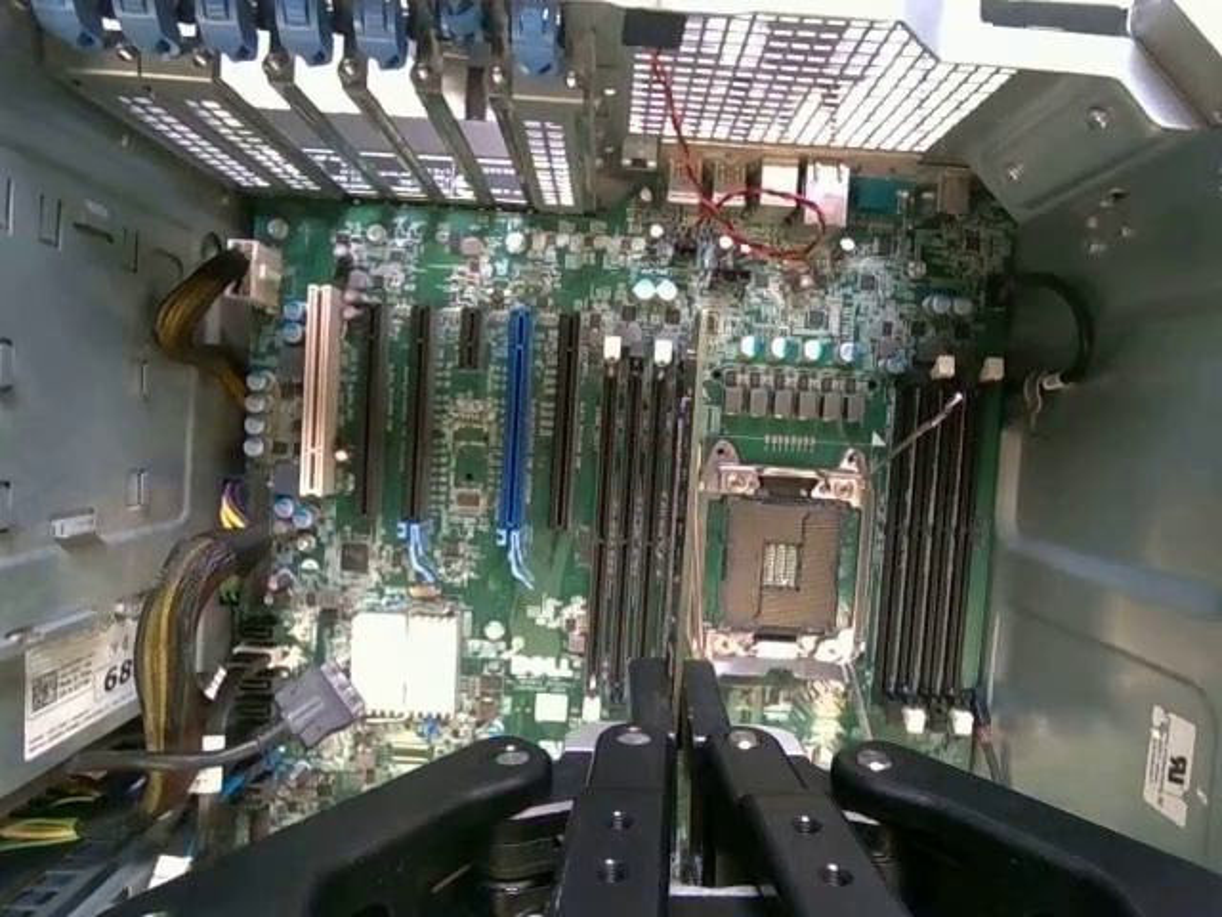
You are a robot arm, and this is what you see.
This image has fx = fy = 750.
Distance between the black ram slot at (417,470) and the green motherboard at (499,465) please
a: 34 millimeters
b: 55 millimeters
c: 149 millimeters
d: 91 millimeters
a: 34 millimeters
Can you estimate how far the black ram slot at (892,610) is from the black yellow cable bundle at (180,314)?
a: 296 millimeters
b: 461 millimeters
a: 296 millimeters
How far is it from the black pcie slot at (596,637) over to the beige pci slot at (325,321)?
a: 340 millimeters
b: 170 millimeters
b: 170 millimeters
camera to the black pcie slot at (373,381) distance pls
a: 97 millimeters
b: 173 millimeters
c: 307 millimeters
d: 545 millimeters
c: 307 millimeters
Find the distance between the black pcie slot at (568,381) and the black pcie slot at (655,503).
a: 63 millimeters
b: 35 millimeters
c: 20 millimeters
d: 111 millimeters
a: 63 millimeters
